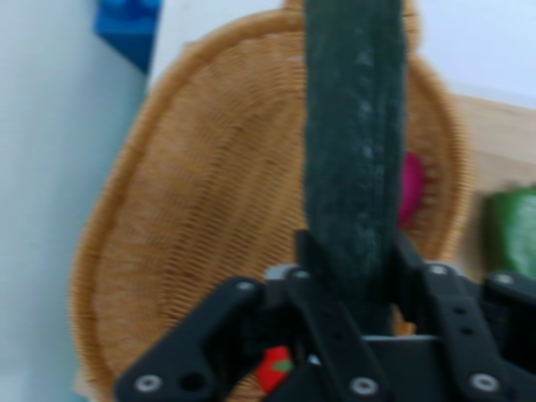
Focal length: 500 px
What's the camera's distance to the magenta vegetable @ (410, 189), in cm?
Maybe 38.8 centimetres.

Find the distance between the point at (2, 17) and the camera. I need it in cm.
It's about 55.6 centimetres away.

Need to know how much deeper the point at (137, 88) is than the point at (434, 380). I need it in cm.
Around 70.0 centimetres, I think.

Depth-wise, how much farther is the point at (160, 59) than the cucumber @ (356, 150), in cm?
Looks like 35.1 centimetres.

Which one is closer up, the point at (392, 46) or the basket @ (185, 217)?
The point at (392, 46) is closer.

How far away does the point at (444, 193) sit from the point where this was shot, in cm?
Looks like 37.3 centimetres.

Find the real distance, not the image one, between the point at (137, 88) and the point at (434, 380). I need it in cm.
roughly 77.0 centimetres

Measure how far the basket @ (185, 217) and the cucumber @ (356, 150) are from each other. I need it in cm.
Close to 31.6 centimetres.

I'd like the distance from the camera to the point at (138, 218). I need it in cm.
44.0 centimetres from the camera.

